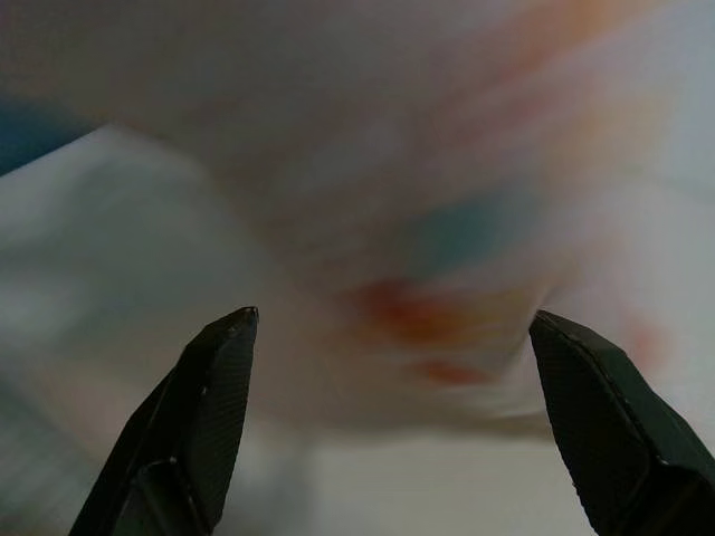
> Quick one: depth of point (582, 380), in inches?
Point (582, 380) sits about 3.3 inches away.
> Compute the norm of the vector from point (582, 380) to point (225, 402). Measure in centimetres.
Roughly 6.6 centimetres.
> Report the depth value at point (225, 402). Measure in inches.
Estimated at 3.2 inches.
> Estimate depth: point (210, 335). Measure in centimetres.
About 9.4 centimetres.
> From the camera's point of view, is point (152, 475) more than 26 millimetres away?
Yep
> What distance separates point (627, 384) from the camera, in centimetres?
It's 7.7 centimetres away.
